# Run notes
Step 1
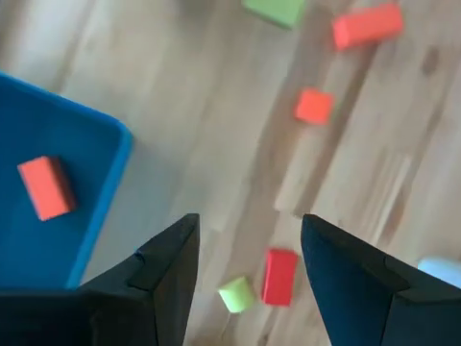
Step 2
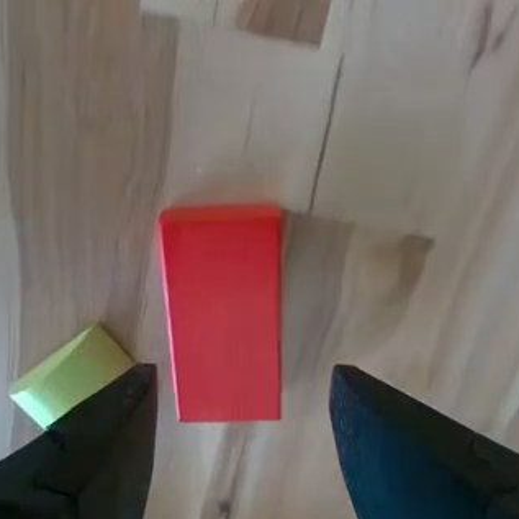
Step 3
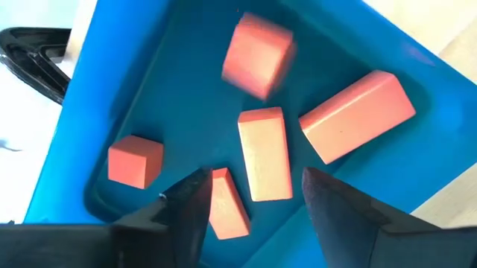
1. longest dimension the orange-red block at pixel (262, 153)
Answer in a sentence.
From one end to the other, the orange-red block at pixel (262, 153) is roughly 6.5 centimeters.
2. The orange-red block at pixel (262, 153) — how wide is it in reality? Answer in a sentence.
A gripper closing on the orange-red block at pixel (262, 153) needs an opening of about 2.9 centimeters.
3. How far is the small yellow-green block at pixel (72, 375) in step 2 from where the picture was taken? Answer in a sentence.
The picture puts the small yellow-green block at pixel (72, 375) in step 2 at a depth of 15.2 centimeters.
